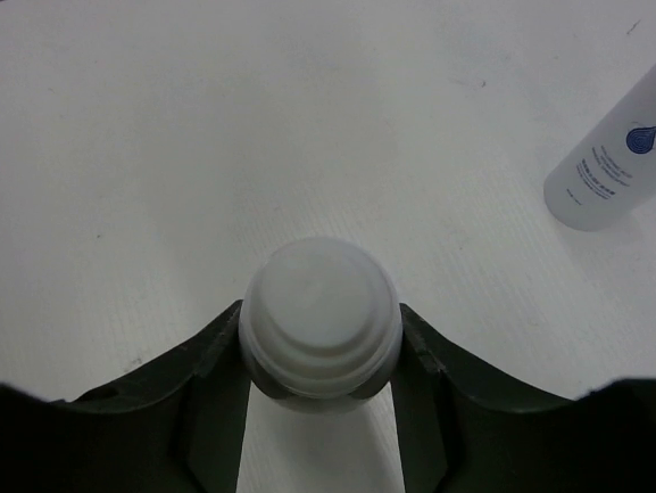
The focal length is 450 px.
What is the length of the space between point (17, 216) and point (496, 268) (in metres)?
0.269

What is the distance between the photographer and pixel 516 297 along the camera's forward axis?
0.237 meters

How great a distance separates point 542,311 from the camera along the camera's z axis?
0.770 feet

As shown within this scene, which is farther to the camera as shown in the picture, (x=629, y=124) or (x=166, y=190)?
(x=166, y=190)

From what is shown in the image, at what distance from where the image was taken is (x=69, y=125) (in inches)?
10.61

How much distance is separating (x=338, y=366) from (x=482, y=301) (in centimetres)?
15.8

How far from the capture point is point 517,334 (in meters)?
0.231

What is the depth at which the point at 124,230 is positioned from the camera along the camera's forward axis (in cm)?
24.7

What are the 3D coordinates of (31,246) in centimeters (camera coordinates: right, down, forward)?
(-16.4, 0.0, 24.3)

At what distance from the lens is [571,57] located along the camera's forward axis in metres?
0.291

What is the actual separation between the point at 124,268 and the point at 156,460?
19.8 cm

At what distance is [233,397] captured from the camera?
0.363 feet

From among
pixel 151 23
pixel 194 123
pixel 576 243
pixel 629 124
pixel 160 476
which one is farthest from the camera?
pixel 151 23

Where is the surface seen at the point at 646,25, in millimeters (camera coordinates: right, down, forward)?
(212, -147, 300)

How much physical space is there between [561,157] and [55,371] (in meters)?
0.302

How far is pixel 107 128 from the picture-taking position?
0.883ft

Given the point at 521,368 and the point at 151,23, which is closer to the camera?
the point at 521,368

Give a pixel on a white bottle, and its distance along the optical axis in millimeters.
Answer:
(322, 302), 101 millimeters
